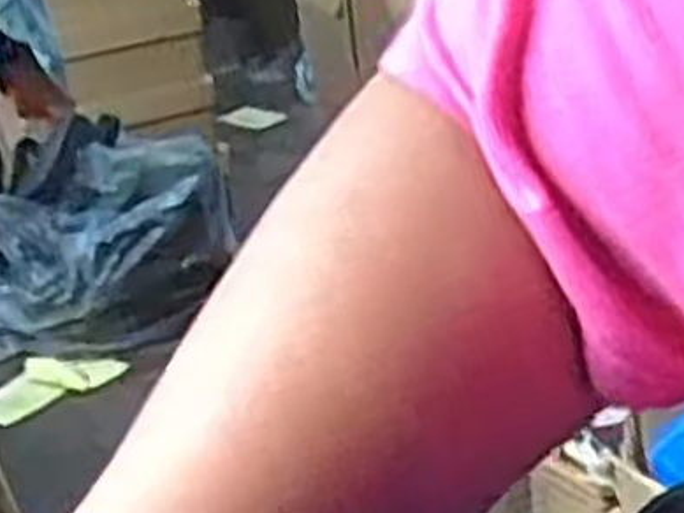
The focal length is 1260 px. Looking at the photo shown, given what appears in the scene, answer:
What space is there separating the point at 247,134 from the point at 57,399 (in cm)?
99.8

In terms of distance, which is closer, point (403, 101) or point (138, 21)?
point (403, 101)

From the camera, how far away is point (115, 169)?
1.66 m

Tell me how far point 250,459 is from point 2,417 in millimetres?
1367

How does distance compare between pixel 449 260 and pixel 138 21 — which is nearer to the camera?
pixel 449 260

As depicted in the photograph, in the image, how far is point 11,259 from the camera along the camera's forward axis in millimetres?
1580

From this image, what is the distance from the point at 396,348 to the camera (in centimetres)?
26.6

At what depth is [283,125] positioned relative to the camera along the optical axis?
2.45m

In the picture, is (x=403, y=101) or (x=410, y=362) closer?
(x=410, y=362)

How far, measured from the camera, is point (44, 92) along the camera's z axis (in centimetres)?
102.1

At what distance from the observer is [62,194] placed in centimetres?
162.0

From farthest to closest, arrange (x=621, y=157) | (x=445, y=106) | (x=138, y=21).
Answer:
(x=138, y=21)
(x=445, y=106)
(x=621, y=157)

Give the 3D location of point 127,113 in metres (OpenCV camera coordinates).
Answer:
(-0.322, -0.213, 1.898)

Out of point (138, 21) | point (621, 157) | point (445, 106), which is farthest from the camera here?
point (138, 21)

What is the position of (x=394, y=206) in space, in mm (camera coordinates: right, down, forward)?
(11, -11, 278)

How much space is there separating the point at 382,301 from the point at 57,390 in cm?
135.9

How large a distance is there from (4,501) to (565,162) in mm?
894

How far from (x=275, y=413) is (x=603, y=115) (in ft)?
0.28

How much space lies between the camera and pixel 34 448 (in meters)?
1.51

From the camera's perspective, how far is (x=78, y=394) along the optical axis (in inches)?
61.41

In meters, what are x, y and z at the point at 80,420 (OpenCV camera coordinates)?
(-0.326, 0.204, 1.539)

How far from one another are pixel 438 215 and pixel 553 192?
0.02 meters

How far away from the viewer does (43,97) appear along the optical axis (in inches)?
40.29
